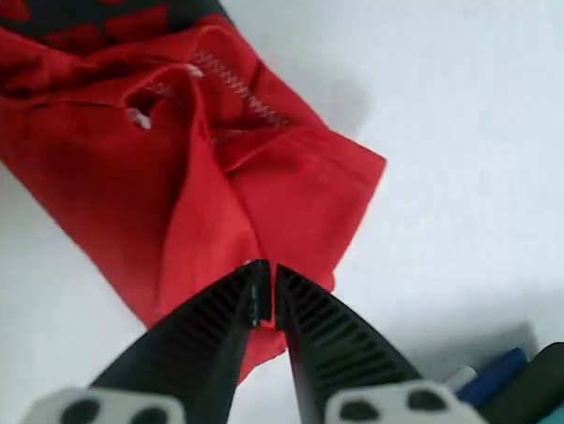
what is distance between the point at column 476, row 4 and the red shirt at column 127, row 177
The estimated distance from the red shirt at column 127, row 177 to the point at column 476, row 4 is 153 mm.
What's the camera's distance to the red shirt at column 127, row 177?
Relative to the camera, the red shirt at column 127, row 177 sits at a depth of 151 mm.
distance from camera to the point at column 40, row 223?
The camera's distance to the point at column 40, row 223 comes out to 182 mm.
the depth at the point at column 29, row 218?
From the lens, the point at column 29, row 218 is about 181 mm away.
Compute the norm of the vector from the point at column 29, row 218 to the point at column 560, row 130.
From the point at column 29, row 218 to the point at column 560, row 130 it is 237 mm.
